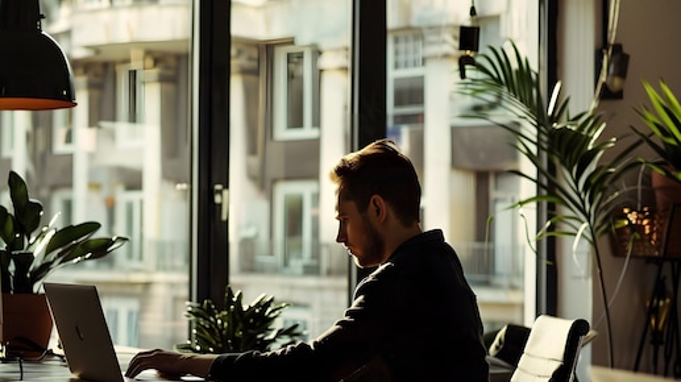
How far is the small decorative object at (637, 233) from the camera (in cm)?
595.3
